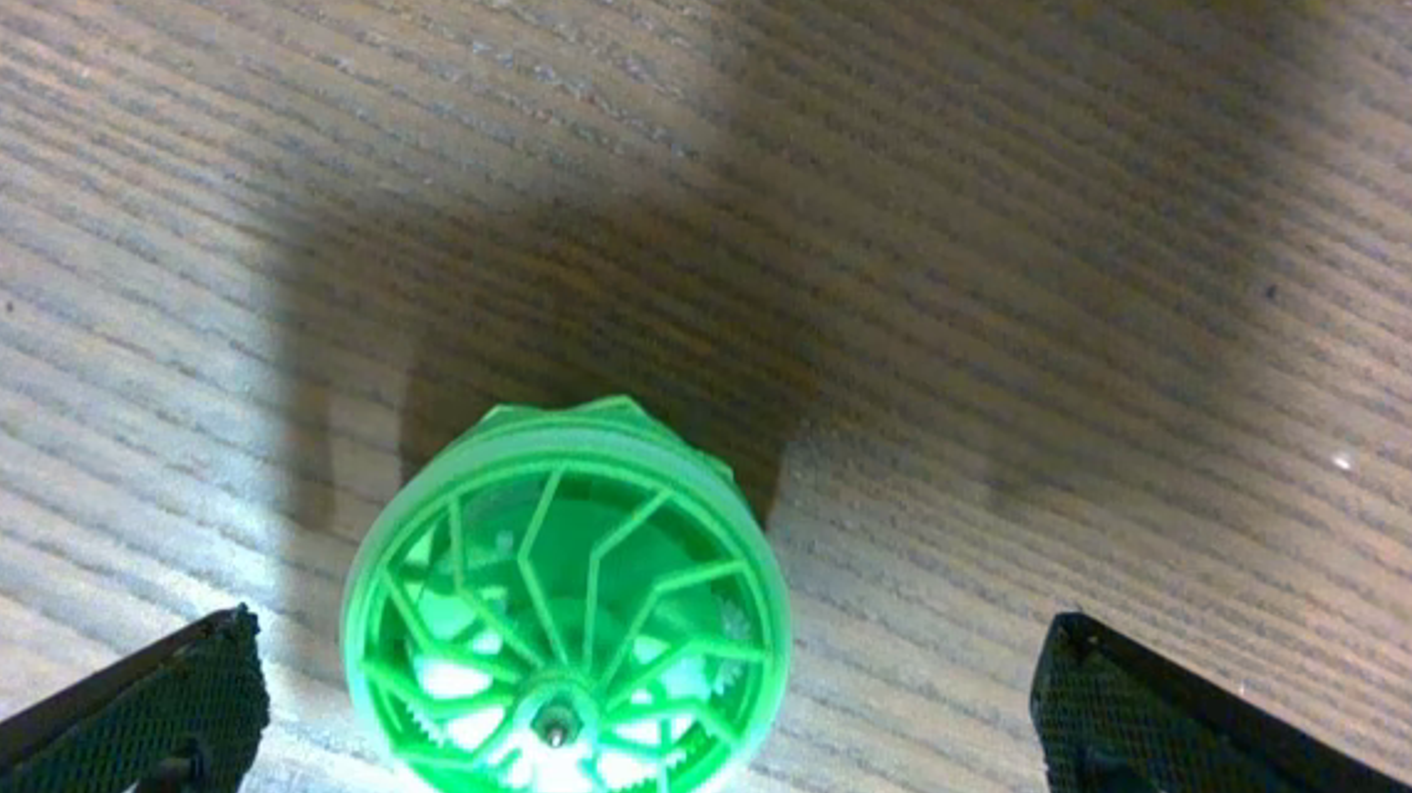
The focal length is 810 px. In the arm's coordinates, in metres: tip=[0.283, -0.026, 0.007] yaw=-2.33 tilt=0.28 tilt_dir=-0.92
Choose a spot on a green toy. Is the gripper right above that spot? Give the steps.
Green toy: pixel (566, 643)
Going straight down, the gripper lands at: (630, 657)
Error right in the picture: about -0.007 m
Error up in the picture: about 0.006 m
Picture right, in the arm's axes = (cos(yaw), sin(yaw)) = (cos(-2.33), sin(-2.33)) = (-0.688, -0.725)
Picture up, in the arm's axes = (-sin(yaw), cos(yaw)) = (0.725, -0.688)
Move = error right * picture right + error up * picture up = -0.007 * (-0.688, -0.725) + 0.006 * (0.725, -0.688) = (0.009, 0.001) m
New position = tip + move = (0.283, -0.026) + (0.009, 0.001) = (0.292, -0.025) m
Length of the move = sqrt(0.009^2 + 0.001^2) = 0.009 m
Lined up (within 0.02 m)? 0.009 < 0.02, so yes
